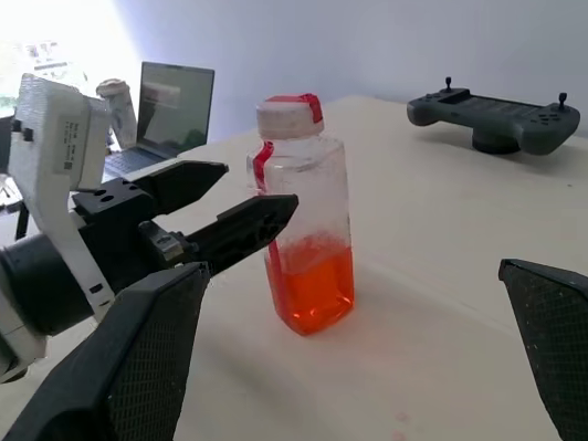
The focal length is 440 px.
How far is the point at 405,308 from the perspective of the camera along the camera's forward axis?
318 mm

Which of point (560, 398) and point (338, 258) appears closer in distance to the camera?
point (560, 398)

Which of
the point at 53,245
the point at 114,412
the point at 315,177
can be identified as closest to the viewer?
the point at 114,412

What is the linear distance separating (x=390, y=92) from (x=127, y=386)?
79.9cm

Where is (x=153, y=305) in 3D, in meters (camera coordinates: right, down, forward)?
(-0.023, 0.014, 0.073)

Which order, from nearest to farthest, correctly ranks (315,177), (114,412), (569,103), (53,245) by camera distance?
(114,412) → (53,245) → (315,177) → (569,103)

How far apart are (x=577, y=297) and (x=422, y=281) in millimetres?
278

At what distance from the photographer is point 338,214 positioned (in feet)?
0.97

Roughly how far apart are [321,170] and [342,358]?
0.406ft

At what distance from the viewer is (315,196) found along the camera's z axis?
0.908ft

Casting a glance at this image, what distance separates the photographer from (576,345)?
0.235 feet

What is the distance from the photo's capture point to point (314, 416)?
0.25m

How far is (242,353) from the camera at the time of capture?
30.1 centimetres

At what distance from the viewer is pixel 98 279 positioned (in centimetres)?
20.0

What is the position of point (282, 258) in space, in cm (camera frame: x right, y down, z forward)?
(-0.7, 2.5, 28.7)

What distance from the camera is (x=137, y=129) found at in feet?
3.95

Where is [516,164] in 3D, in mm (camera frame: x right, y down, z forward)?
(266, -67, 510)

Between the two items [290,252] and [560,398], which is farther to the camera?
[290,252]

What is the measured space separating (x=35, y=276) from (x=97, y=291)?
0.092 feet

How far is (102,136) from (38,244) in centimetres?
6.3

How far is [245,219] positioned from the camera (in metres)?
0.24

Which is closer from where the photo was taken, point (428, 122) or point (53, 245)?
point (53, 245)

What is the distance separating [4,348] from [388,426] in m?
0.19
